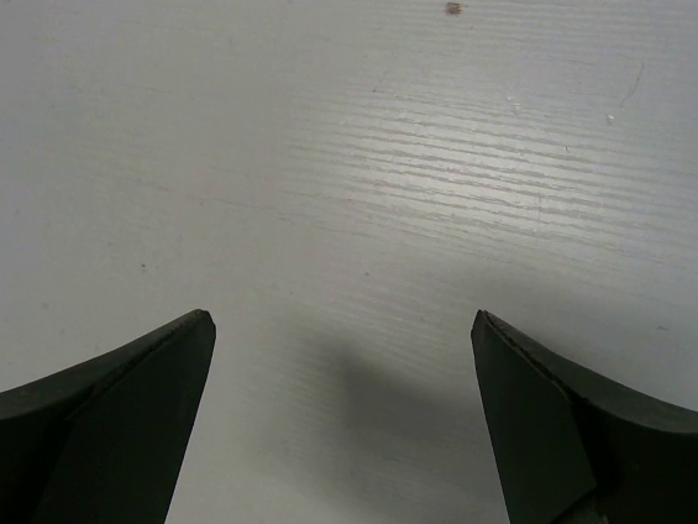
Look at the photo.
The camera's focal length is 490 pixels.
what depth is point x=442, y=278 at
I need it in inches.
7.8 in
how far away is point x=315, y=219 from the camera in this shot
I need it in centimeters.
21.6 cm
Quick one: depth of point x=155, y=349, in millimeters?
111 mm
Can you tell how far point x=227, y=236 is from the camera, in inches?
9.1 in
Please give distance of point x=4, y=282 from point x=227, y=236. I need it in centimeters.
14.9 cm
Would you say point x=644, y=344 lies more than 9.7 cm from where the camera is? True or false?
true
